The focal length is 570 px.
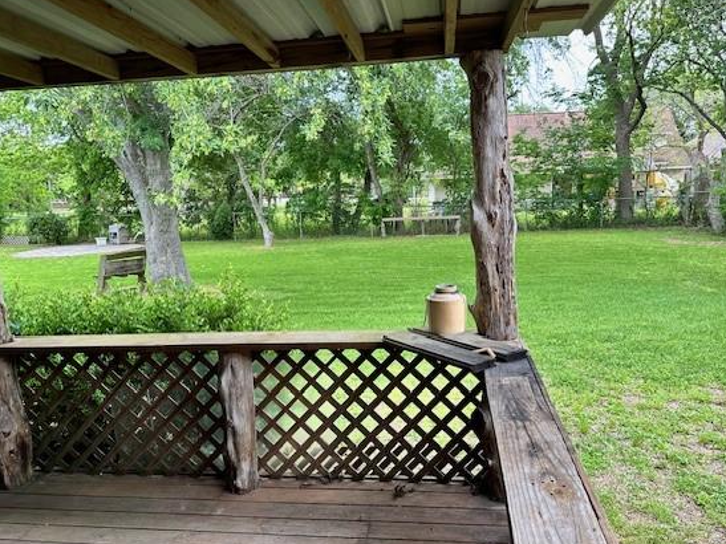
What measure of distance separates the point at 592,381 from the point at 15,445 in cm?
374

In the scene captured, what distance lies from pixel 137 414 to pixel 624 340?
4.27 metres

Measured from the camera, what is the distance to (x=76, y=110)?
6584 millimetres

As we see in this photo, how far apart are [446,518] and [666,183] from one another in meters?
21.4

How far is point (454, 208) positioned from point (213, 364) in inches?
517

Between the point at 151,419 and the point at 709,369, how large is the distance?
159 inches

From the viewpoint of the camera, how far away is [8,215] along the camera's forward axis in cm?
1840

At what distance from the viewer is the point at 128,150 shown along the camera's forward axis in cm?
762

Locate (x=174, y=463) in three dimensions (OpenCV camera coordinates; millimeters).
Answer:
(-913, 930, 2761)

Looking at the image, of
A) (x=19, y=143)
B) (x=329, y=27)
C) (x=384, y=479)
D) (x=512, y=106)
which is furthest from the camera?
(x=512, y=106)

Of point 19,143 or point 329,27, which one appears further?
point 19,143

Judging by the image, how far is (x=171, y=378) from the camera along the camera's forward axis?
2702mm

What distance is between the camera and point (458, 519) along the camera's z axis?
2.30 m

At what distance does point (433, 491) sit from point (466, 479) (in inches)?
6.7

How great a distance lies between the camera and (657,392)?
409cm

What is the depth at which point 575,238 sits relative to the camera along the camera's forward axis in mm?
12592

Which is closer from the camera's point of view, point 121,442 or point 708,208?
point 121,442

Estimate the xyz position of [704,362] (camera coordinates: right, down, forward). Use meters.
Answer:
(2.71, 0.72, 4.57)

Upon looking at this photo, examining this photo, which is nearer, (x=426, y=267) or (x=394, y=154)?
(x=426, y=267)

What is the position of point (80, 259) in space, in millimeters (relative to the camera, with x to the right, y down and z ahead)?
(-6428, -284, 13042)

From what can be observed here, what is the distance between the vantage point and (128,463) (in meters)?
2.77

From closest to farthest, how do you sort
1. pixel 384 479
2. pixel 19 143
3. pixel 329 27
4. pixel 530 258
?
pixel 329 27, pixel 384 479, pixel 19 143, pixel 530 258

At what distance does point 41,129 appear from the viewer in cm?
702
